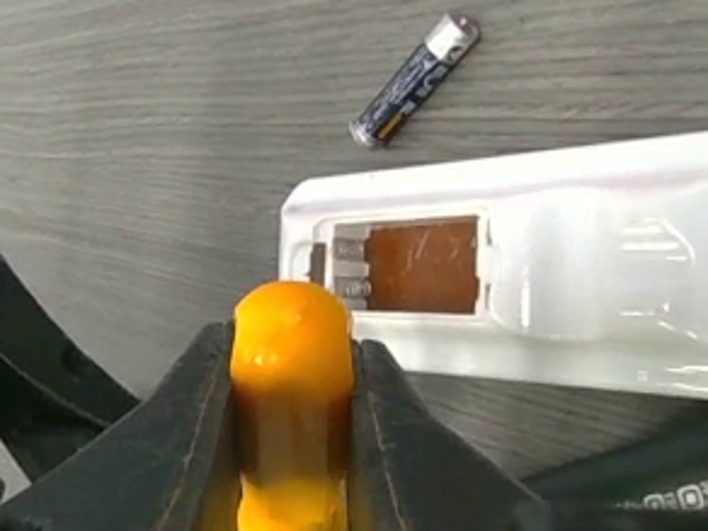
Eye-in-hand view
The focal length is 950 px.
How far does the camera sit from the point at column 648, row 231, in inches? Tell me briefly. The z-distance from the camera to the point at column 648, row 231 is 7.0 in.
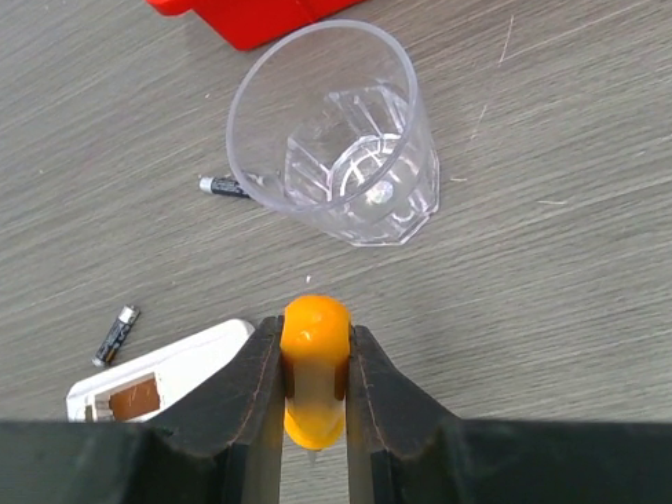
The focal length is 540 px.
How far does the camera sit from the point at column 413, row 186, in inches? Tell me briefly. The z-distance from the camera to the point at column 413, row 186 is 9.1 in.
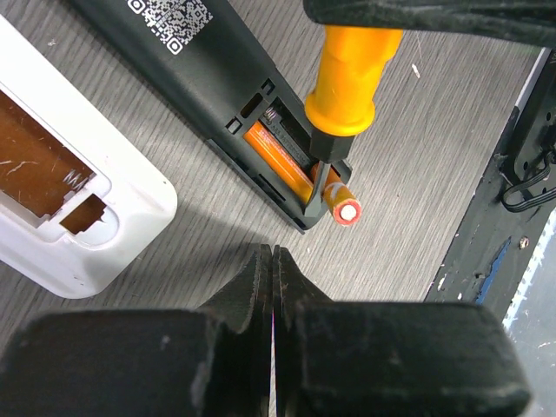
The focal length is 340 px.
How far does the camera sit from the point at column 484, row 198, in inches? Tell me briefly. The z-distance from the camera to the point at column 484, row 198 is 9.3 in.
